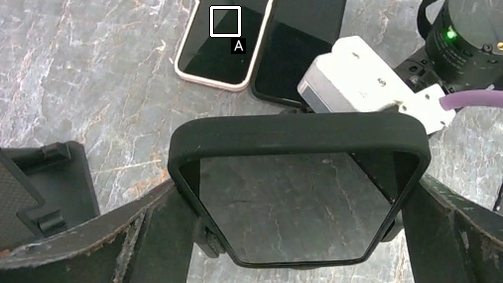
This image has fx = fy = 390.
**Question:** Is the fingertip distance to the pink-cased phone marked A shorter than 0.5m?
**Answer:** yep

